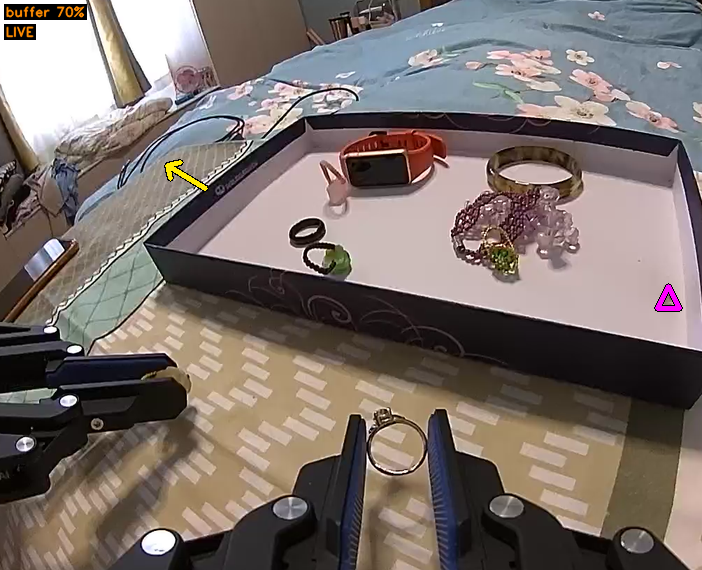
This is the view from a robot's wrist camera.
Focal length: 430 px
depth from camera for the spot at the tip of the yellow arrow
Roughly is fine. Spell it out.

forty-seven centimetres

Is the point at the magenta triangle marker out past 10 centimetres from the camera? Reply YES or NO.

YES

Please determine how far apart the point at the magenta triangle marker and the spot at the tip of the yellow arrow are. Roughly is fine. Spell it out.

fifty-one centimetres

